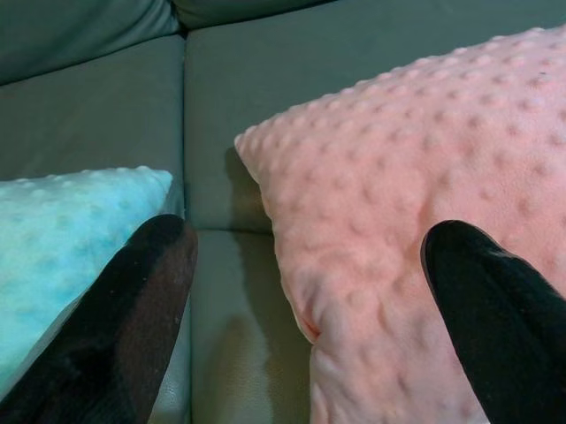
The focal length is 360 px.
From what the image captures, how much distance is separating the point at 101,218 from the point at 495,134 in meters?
0.26

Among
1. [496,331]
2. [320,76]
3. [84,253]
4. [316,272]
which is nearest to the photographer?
[496,331]

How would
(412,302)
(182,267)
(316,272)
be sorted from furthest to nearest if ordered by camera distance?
(316,272) → (412,302) → (182,267)

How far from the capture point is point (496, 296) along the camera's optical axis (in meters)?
0.07

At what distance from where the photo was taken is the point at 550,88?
0.20 metres

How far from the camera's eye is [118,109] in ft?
1.33

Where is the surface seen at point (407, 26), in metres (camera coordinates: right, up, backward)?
(0.136, 0.205, -0.393)

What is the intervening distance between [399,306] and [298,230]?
0.08m

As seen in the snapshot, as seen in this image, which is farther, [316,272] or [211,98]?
[211,98]

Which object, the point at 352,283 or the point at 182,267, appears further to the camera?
the point at 352,283

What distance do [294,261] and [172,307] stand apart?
5.52 inches

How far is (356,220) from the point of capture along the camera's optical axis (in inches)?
8.13

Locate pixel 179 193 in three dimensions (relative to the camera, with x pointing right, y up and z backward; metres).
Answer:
(-0.099, 0.018, -0.348)

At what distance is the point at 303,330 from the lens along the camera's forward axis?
213 millimetres

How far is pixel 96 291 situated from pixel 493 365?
79 mm

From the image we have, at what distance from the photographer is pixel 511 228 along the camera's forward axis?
6.82 inches

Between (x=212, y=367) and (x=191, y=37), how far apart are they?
1.313 ft

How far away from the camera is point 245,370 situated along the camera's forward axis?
0.27m

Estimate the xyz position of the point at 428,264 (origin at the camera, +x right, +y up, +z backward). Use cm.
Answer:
(4.1, -1.5, -10.3)

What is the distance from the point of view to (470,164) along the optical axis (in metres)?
0.19

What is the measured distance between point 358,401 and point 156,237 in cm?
14.3

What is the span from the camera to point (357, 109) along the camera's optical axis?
0.810ft
